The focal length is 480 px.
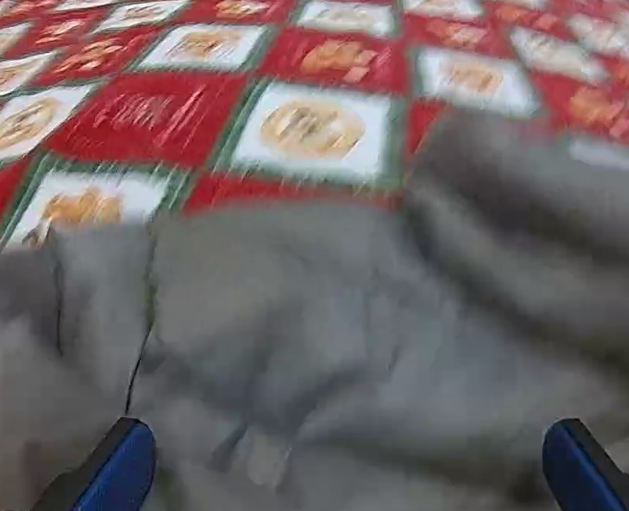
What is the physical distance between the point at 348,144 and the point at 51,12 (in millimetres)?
392

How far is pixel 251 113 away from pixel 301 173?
5.7cm

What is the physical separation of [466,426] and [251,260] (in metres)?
0.077

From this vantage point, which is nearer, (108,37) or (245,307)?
(245,307)

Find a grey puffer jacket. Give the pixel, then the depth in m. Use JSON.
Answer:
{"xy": [342, 342], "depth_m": 0.126}

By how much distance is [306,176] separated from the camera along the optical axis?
0.211 m

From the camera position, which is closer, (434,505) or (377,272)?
(434,505)

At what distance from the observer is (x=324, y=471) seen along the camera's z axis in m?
0.111

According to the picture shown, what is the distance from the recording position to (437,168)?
15.6 cm

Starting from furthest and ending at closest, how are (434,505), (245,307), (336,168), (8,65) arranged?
1. (8,65)
2. (336,168)
3. (245,307)
4. (434,505)

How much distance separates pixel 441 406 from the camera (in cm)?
11.5

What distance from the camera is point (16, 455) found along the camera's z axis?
0.098 metres

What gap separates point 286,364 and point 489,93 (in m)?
0.231

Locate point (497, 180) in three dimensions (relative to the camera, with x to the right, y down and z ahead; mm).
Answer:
(54, -23, 137)

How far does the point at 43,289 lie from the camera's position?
136 millimetres

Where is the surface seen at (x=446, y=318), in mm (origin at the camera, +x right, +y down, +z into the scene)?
(38, 18, 135)

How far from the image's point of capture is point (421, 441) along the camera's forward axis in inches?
4.39

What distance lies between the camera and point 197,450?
11.1 cm
